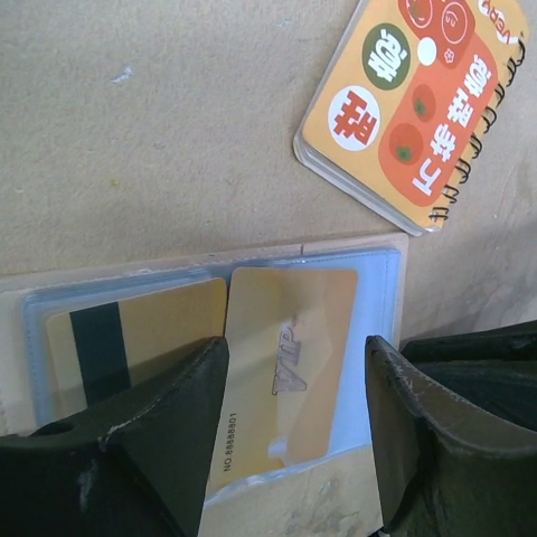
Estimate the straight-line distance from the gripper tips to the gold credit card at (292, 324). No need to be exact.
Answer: Around 2cm, I'd say.
